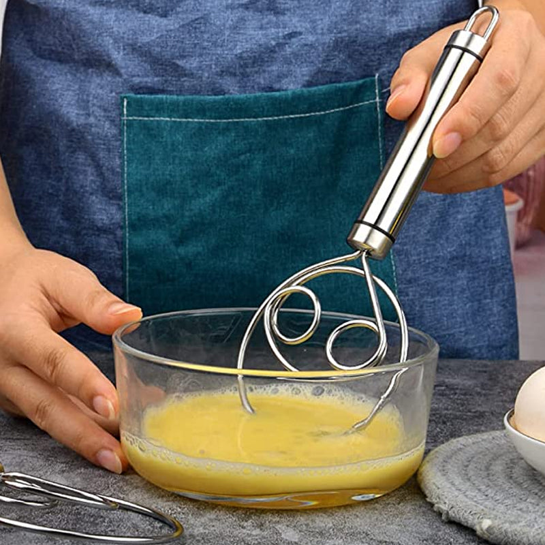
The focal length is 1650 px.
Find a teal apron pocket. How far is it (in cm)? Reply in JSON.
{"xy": [246, 194], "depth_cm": 114.8}
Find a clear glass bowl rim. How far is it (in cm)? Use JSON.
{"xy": [259, 372], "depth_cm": 78.9}
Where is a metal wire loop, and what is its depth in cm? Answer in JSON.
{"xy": [365, 323], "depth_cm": 89.2}
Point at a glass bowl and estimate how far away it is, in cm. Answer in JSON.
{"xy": [285, 407], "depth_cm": 81.0}
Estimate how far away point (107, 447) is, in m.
0.87
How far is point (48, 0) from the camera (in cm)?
116.7
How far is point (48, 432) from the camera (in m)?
0.92
